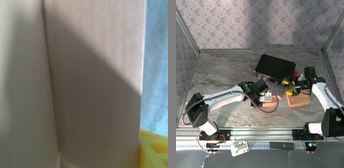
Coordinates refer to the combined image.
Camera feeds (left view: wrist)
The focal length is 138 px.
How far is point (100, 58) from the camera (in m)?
0.06
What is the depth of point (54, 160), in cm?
6.5
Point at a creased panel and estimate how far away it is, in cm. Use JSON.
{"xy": [94, 88], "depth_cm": 6.1}
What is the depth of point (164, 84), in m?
0.17
